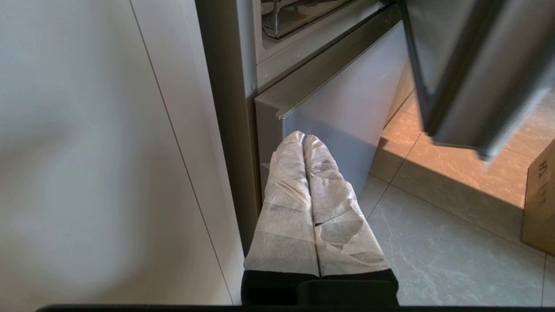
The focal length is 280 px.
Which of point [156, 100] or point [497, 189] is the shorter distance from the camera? Point [156, 100]
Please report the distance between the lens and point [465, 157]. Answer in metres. Roughly 1.402 metres
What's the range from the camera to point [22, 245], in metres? Roughly 0.255 metres
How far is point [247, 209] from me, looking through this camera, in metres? Roughly 0.577 metres
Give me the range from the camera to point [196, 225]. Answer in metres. Roughly 0.461 metres
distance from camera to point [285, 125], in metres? Roughly 0.368 metres
